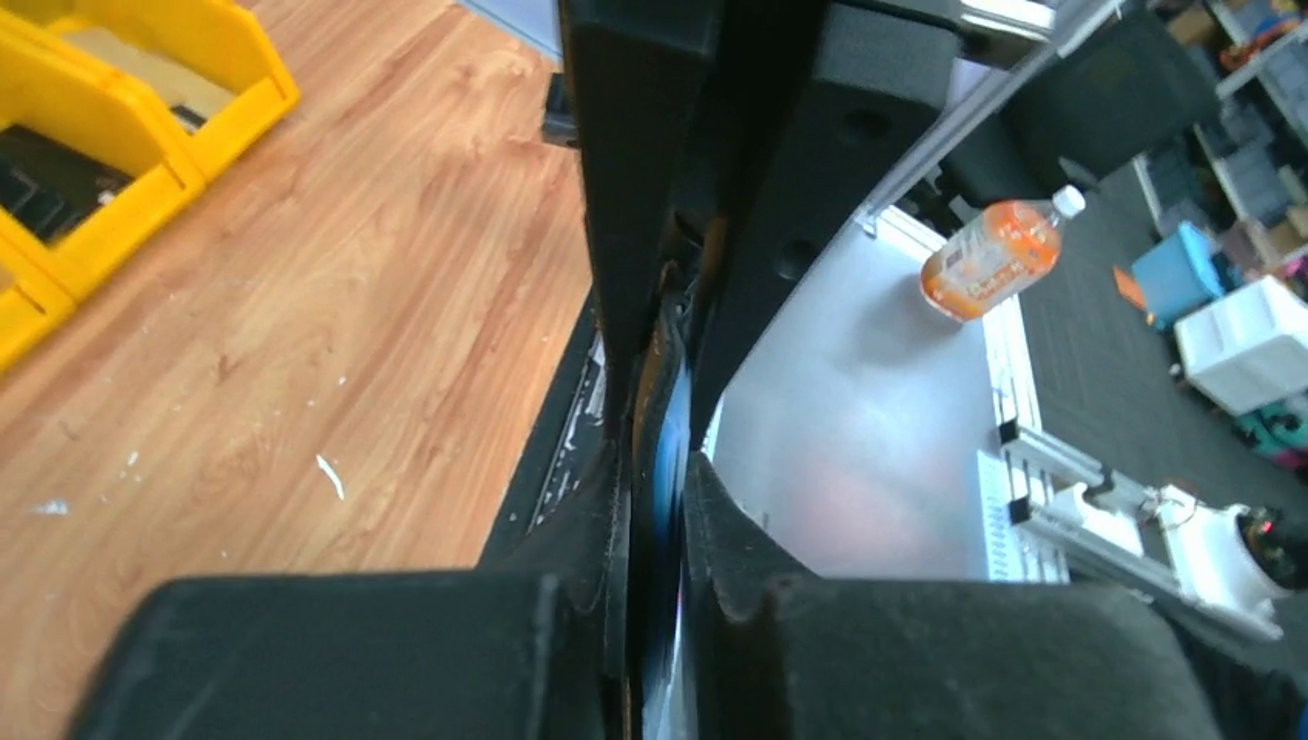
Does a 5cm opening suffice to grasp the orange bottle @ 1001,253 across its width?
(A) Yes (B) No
B
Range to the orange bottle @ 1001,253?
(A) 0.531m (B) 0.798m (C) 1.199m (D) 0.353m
B
